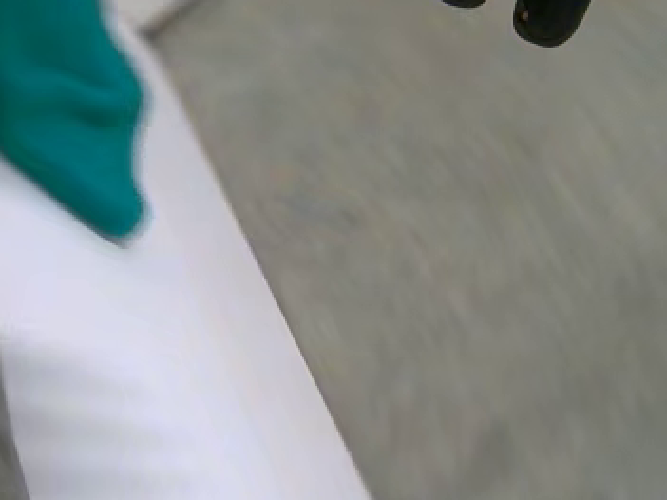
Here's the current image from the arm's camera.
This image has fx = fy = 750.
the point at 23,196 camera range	383 mm.
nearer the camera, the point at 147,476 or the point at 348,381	The point at 147,476.
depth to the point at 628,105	643 mm.
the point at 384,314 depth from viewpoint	672 mm.
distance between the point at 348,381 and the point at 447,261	134 mm.
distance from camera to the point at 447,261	664 mm.
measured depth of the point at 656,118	632 mm.
